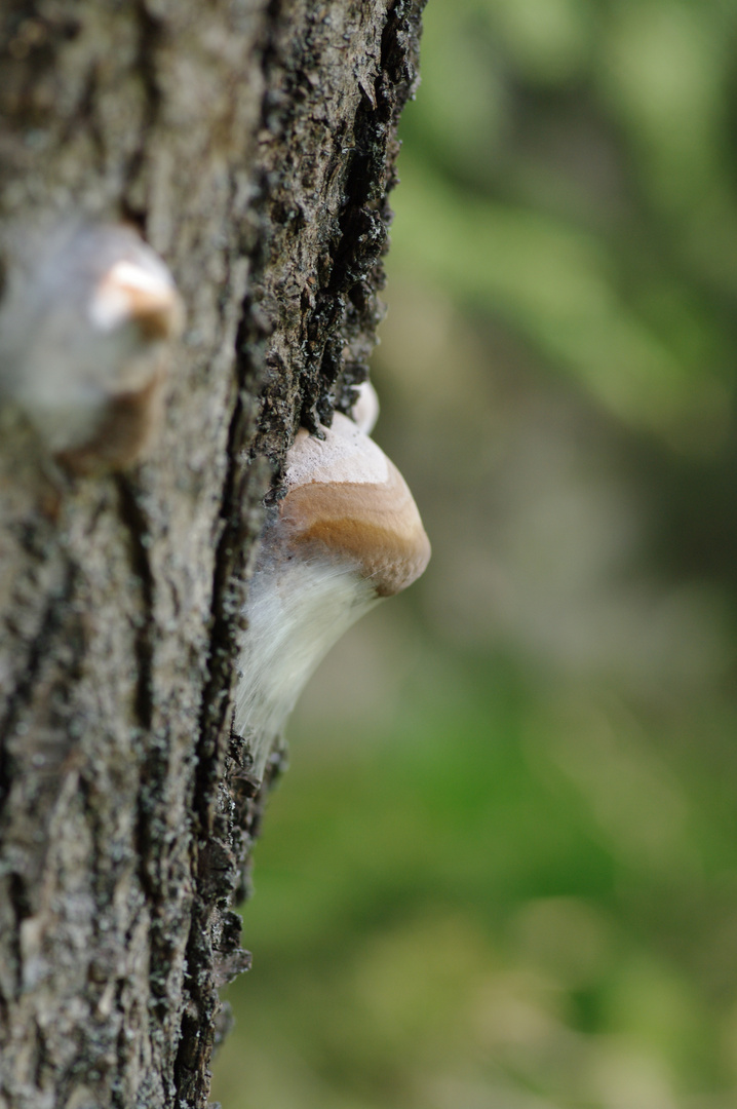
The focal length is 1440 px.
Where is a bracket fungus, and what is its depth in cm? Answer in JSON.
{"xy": [320, 568], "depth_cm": 19.9}
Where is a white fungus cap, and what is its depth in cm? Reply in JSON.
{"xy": [352, 508], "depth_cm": 19.6}
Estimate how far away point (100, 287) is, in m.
0.145
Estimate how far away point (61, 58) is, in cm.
14.6
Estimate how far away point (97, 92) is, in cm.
14.8
